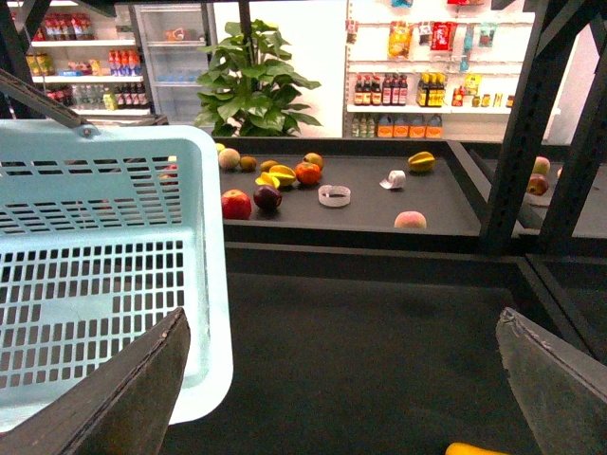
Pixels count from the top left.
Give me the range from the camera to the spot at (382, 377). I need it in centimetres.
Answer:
The depth of the spot at (382, 377) is 59.9 centimetres.
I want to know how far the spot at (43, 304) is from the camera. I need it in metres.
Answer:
The distance between the lens and the spot at (43, 304) is 0.452 metres.
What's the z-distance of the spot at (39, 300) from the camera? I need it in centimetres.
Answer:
The distance from the camera to the spot at (39, 300) is 45.4 centimetres.
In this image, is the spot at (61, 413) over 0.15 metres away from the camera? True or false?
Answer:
False.
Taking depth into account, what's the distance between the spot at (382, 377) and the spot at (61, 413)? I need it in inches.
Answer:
Measured point to point, the spot at (382, 377) and the spot at (61, 413) are 23.4 inches apart.
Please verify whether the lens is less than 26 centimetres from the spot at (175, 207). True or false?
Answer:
False.
